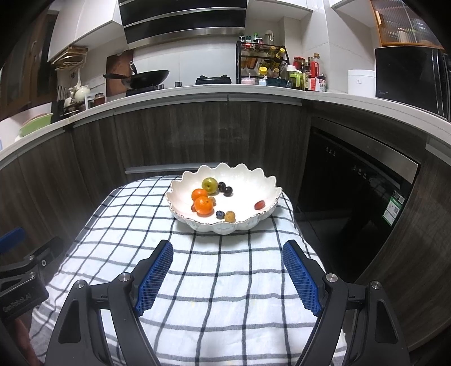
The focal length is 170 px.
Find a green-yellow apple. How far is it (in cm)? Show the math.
Location: (209, 185)
Endpoints: (204, 179), (216, 191)
Size in pixels = sqrt((216 - 204)^2 + (191 - 179)^2) = 17 px
Real size: about 4.9 cm
Distance from the camera = focal length * real size / size in pixels = 170 * 4.9 / 17 = 49.0 cm
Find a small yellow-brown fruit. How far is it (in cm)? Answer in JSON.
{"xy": [230, 216], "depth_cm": 39.5}
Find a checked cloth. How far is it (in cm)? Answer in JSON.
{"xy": [220, 281], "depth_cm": 27.5}
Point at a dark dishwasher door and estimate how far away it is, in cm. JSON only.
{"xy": [352, 203], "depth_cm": 47.9}
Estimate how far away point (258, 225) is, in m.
0.399
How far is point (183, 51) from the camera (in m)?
0.949
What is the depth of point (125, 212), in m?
0.441
